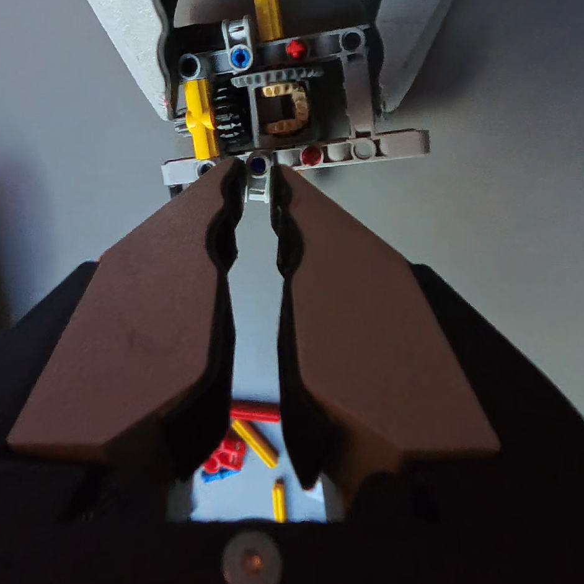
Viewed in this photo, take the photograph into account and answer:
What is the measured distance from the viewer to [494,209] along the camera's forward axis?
0.167 m

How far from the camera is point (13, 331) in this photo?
0.261 ft

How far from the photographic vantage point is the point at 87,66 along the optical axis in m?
0.166

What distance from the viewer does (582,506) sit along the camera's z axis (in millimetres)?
66

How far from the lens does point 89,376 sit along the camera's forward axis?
0.074 metres

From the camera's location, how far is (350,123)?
0.148 m

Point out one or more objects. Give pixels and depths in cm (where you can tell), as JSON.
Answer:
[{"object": "assembly", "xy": [281, 98], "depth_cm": 15.0}, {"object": "small light grey connector", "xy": [257, 189]}]

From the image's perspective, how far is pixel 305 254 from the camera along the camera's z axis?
0.098 metres
